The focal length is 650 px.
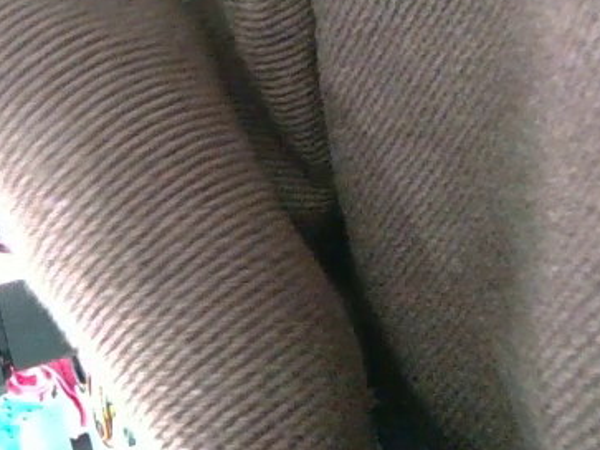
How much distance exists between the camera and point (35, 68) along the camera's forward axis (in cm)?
6.9

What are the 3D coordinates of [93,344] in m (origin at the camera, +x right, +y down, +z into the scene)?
(-0.021, 0.012, 0.067)

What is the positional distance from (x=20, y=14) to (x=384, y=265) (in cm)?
5.3

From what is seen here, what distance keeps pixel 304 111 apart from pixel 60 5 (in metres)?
0.035

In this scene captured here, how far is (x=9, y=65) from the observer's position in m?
0.069

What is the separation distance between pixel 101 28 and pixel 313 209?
0.040 meters

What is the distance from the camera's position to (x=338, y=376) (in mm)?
71

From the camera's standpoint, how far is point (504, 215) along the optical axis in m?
0.069

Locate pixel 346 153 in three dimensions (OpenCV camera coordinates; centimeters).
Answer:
(0.6, -1.0, 8.5)

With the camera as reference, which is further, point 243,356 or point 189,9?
point 189,9

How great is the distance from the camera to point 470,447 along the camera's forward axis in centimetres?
7.8

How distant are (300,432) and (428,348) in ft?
0.078

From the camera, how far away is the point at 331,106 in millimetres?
85

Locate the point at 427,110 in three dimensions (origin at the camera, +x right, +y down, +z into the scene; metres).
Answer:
(0.015, -0.013, 0.075)

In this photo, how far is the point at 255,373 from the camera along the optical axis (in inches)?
2.57

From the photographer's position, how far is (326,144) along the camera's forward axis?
0.093 metres

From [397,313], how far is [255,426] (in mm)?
28

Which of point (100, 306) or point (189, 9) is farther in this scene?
point (189, 9)

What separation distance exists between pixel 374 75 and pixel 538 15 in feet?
0.069

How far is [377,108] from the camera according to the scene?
79 millimetres
